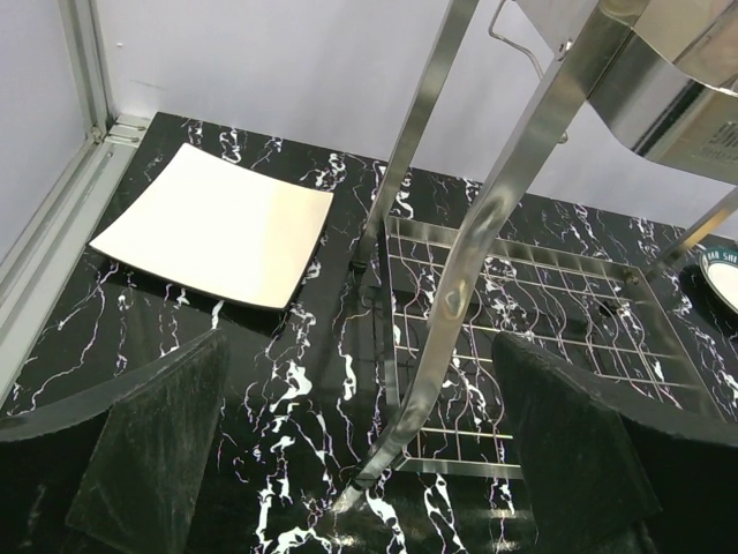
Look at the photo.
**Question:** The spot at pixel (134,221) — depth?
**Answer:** 494 mm

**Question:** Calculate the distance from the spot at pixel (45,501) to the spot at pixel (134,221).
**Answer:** 493 mm

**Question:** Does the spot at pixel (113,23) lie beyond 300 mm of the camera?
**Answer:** yes

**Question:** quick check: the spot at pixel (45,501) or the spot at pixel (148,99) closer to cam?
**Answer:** the spot at pixel (45,501)

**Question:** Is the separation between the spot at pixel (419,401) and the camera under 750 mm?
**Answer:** yes

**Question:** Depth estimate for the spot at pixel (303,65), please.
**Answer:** 613 mm

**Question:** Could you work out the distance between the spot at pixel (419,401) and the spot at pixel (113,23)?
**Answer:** 603 mm

